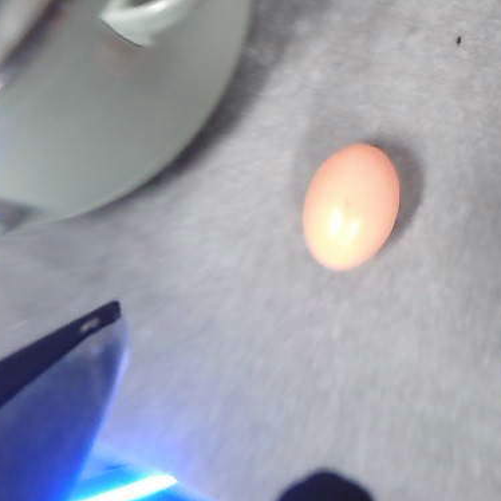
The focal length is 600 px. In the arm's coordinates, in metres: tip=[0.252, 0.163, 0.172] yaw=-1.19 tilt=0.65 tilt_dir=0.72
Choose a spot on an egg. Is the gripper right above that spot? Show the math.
Egg: at (351, 205)
Spot straight below the gripper: (394, 332)
Gap right in the image ≈ -0.013 m
Gap up in the image ≈ 0.054 m
Image right, in the arm's axes = (cos(yaw), sin(yaw)) = (cos(-1.19), sin(-1.19)) = (0.372, -0.928)
Image up, in the arm's axes = (-sin(yaw), cos(yaw)) = (0.928, 0.372)
Move = gap right * image right + gap up * image up = -0.013 * (0.372, -0.928) + 0.054 * (0.928, 0.372) = (0.045, 0.032) m
Target = tip + move = (0.252, 0.163) + (0.045, 0.032) = (0.297, 0.195) m
Length of the move = sqrt(0.045^2 + 0.032^2) = 0.055 m
Lined up (within 0.02 m)? 0.055 >= 0.02, so no
